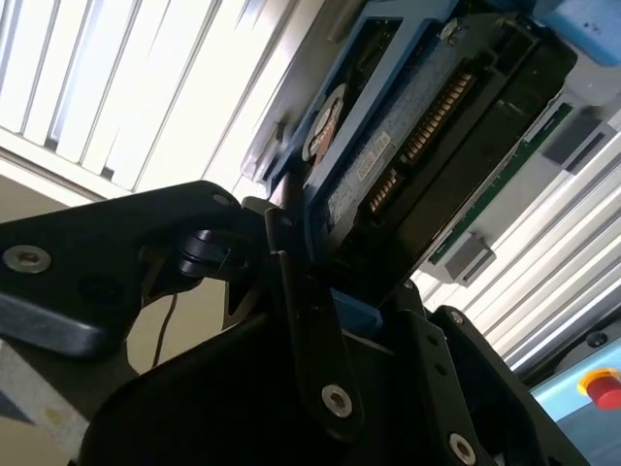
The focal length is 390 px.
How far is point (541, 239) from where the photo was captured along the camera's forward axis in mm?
312

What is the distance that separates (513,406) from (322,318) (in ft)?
0.174

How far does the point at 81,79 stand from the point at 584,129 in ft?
1.076

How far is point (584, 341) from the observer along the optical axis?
35.6cm

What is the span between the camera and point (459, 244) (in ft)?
0.980

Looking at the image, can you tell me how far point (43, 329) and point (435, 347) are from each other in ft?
0.278

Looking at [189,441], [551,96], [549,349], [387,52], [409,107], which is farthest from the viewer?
[549,349]

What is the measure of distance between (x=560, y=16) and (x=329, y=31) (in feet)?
0.561

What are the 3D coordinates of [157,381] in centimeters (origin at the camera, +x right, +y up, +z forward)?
(-2.6, -2.6, 6.6)

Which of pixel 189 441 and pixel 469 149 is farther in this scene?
pixel 469 149

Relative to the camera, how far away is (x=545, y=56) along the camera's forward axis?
87 millimetres

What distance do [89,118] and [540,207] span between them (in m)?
0.338

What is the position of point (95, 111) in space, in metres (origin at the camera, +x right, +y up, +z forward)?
(-0.145, 0.081, 0.259)

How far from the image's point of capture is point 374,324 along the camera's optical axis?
0.367 feet

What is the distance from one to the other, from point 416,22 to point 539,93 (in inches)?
1.99

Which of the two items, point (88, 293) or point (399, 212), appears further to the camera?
point (399, 212)

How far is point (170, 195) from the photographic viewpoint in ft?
0.342

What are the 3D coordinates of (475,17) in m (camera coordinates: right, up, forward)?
(0.043, 0.055, 0.099)

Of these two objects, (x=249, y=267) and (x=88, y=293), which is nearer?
(x=88, y=293)

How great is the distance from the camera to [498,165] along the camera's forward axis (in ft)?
0.311

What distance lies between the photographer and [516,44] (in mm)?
88

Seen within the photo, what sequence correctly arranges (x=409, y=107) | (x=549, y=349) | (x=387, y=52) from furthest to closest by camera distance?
1. (x=549, y=349)
2. (x=387, y=52)
3. (x=409, y=107)

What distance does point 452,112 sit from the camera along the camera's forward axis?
9.8 centimetres
